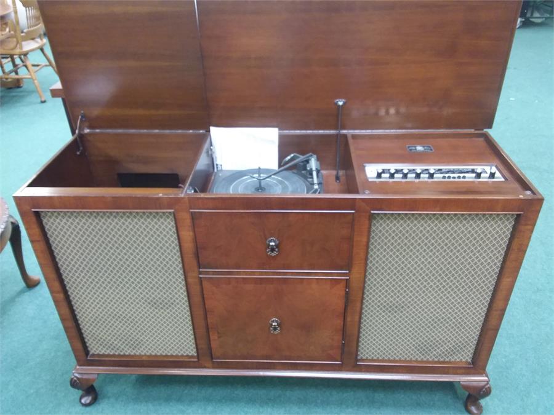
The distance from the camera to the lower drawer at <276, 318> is 1.83 meters.
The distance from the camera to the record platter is 1.88 meters.
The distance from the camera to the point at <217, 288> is 1.78 meters.
